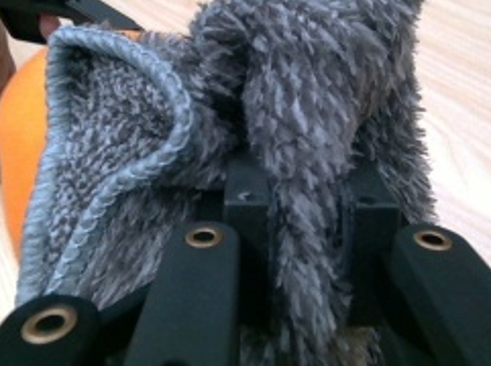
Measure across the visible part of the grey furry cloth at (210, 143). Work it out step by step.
Physical size ≈ 8.2 cm
Opposite edges: (47, 137), (422, 152)
Size in pixels = √((422 - 47)² + (152 - 137)²) = 375 px
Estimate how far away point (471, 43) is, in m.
0.288
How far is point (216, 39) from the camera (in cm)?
8.7
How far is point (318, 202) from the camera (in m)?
0.077
